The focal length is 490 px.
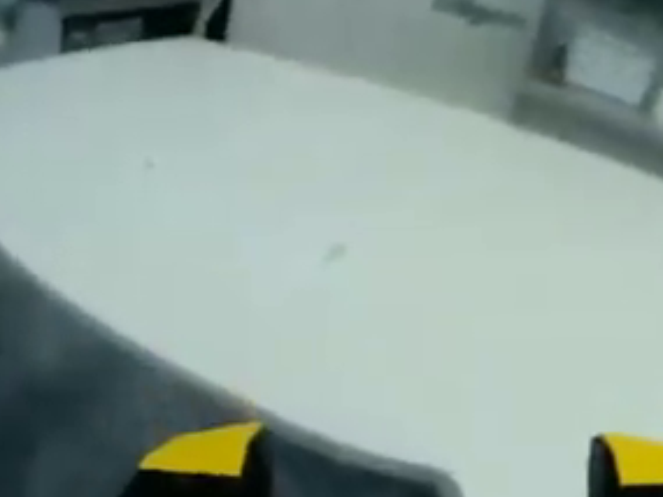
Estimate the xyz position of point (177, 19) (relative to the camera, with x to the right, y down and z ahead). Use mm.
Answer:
(-886, -1217, 2415)

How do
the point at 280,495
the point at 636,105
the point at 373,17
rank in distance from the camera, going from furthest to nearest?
the point at 373,17, the point at 636,105, the point at 280,495

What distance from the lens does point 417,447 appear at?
0.219 meters

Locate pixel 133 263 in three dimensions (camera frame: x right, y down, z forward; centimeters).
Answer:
(-13.0, 1.1, 30.6)

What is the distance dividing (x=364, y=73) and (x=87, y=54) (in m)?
1.938

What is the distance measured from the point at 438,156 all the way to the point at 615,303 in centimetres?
29.9

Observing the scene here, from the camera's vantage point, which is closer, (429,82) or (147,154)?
(147,154)

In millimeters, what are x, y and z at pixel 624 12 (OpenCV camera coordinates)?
(1355, -1121, 1844)

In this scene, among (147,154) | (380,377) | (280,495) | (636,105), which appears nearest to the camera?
(280,495)

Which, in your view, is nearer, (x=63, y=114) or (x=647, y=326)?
(x=647, y=326)

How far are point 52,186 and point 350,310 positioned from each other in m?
0.272

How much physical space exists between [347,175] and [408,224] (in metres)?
0.099

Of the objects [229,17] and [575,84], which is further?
[229,17]

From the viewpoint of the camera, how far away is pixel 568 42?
1.763 meters

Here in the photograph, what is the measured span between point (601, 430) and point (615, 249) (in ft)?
0.864

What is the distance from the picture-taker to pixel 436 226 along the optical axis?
16.44 inches

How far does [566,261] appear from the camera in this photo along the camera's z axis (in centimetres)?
39.9

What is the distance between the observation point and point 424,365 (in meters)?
0.269

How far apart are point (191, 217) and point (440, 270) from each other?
0.192 meters

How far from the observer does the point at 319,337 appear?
0.278 meters

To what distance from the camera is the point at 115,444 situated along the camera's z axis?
0.592 ft

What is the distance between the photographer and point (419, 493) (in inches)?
6.89

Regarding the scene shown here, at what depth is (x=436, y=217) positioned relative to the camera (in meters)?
0.435
